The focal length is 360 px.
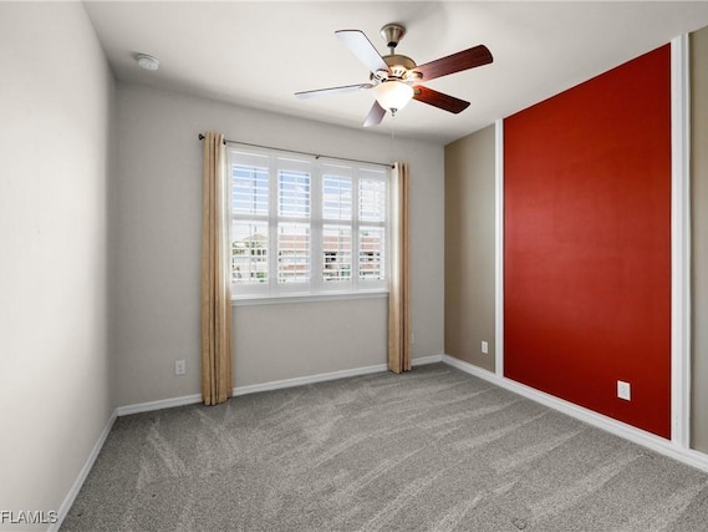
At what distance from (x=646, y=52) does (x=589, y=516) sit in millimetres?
2858

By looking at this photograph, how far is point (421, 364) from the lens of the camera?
13.9 ft

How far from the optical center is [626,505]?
70.2 inches

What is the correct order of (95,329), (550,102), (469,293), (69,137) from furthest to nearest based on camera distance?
(469,293), (550,102), (95,329), (69,137)

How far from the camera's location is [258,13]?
2102 mm

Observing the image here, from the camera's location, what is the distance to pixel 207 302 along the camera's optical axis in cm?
312

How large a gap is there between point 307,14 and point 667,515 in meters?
3.28

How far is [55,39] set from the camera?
5.60 feet

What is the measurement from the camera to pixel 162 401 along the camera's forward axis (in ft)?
10.1

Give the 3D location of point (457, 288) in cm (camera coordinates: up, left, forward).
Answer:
(-27, -123, 419)

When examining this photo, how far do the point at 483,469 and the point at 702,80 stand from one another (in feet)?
8.86

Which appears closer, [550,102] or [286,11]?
[286,11]

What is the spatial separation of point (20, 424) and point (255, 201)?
2.41m

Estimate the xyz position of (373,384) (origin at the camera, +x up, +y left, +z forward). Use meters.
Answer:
(-1.20, -0.21, 3.63)

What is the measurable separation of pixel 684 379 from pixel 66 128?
380cm

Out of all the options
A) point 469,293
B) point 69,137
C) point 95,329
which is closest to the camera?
point 69,137

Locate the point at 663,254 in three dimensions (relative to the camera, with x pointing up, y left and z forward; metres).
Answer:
(0.07, -2.05, 2.27)

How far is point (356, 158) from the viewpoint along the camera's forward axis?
388 cm

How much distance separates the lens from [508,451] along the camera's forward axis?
232 centimetres

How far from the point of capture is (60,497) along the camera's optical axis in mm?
1782

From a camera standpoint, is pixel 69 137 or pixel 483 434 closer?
pixel 69 137

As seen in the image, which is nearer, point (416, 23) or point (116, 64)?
point (416, 23)

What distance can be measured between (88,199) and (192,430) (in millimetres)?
1724
